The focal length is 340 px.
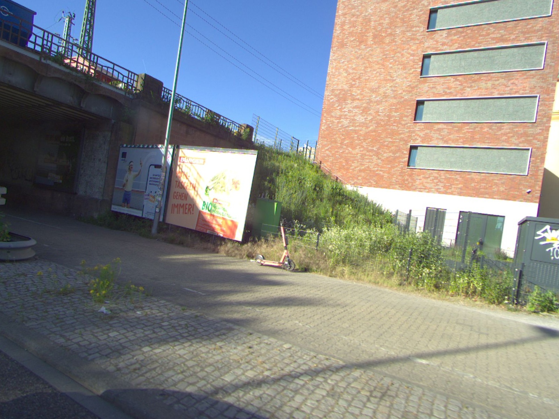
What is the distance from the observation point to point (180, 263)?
8.07 m

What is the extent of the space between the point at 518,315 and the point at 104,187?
14945 millimetres

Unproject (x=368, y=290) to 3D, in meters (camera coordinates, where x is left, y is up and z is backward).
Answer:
(-1.90, -1.66, -7.22)

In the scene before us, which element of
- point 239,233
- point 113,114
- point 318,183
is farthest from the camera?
point 318,183

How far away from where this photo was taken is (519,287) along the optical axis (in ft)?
23.4

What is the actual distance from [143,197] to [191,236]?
305 centimetres

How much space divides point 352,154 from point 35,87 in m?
19.0

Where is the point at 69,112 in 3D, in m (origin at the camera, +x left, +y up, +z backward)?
(8.65, 3.85, -14.68)

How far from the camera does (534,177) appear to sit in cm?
1945

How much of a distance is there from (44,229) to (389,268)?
1073cm

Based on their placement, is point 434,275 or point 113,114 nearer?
point 434,275

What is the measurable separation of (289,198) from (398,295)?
29.3 feet

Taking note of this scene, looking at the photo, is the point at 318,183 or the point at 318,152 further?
the point at 318,152

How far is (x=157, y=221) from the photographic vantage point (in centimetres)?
1210

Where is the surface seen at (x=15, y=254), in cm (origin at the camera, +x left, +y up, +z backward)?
(457, -75, -612)

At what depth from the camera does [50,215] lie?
15.9 m

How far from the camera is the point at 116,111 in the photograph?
1523 centimetres

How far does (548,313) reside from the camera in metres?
6.91

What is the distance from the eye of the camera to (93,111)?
14414 mm

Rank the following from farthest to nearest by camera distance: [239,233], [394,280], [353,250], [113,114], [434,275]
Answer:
[113,114]
[239,233]
[353,250]
[394,280]
[434,275]

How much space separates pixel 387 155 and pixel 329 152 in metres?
4.55

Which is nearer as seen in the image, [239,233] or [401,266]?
[401,266]

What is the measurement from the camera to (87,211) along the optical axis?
15247mm
